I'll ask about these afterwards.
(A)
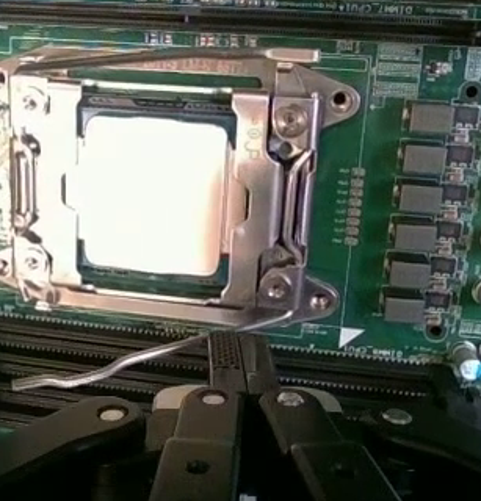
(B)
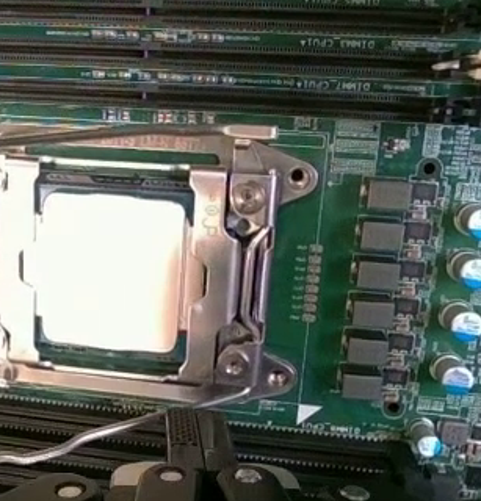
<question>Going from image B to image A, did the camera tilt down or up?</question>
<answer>down</answer>
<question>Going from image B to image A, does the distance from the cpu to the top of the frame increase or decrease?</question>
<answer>decrease</answer>
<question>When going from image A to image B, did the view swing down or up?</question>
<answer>up</answer>
